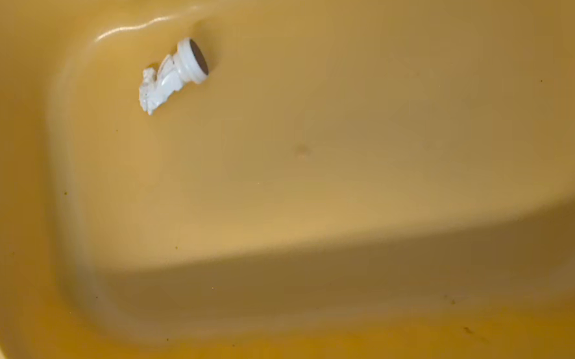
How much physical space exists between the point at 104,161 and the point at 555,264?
0.606 feet

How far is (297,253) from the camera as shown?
7.57 inches

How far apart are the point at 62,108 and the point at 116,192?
4.5 centimetres

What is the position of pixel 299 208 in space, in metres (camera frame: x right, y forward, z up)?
(0.003, 0.193, -0.012)

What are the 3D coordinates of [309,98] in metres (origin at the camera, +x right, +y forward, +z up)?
(0.006, 0.196, 0.030)

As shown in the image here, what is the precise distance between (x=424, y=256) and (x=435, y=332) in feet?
0.097

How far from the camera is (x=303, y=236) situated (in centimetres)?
19.3

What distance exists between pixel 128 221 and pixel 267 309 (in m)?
0.073

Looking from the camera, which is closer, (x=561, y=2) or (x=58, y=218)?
(x=58, y=218)

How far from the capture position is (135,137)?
0.629 feet

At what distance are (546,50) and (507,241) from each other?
0.220 feet

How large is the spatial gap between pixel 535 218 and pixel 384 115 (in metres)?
0.066

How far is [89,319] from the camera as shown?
0.587 ft

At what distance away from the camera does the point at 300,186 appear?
194 millimetres

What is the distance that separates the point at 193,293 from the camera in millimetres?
189

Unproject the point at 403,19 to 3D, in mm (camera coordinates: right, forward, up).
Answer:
(41, 200, 56)

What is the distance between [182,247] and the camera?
190 mm

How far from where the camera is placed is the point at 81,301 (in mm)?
181

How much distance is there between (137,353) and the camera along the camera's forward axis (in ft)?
0.573
